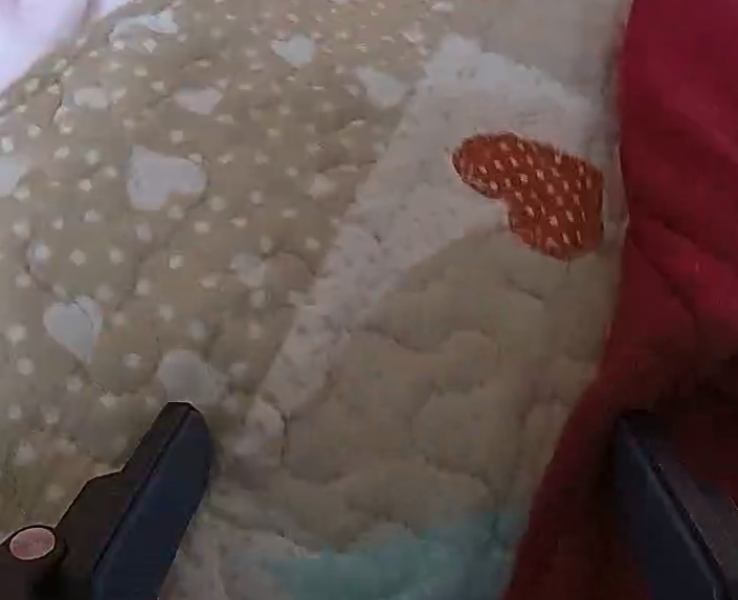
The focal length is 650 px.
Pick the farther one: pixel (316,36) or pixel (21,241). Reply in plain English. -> Comparing how far pixel (316,36) and pixel (21,241) are from the camera, the farther is pixel (316,36).
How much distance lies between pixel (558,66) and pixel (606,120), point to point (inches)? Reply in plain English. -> A string stretched from pixel (558,66) to pixel (606,120) would measure 1.0 inches.
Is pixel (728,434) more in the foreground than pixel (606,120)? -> yep
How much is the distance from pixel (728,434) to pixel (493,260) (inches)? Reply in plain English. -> distance from pixel (728,434) to pixel (493,260) is roughly 2.6 inches
